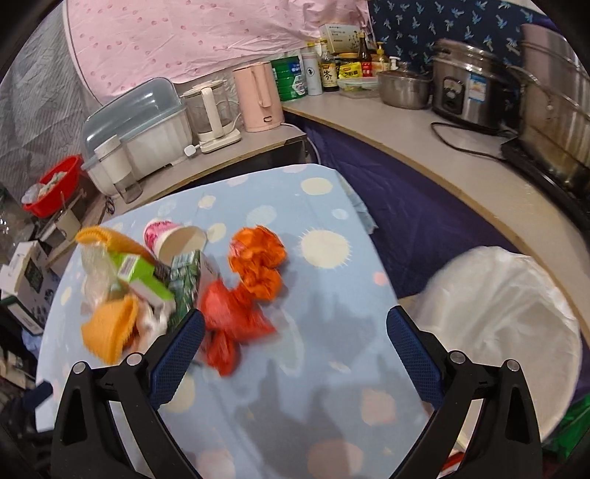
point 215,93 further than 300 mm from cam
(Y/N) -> Y.
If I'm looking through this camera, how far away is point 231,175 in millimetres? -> 614
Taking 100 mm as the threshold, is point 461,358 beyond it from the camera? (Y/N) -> N.
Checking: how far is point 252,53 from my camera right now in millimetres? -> 650
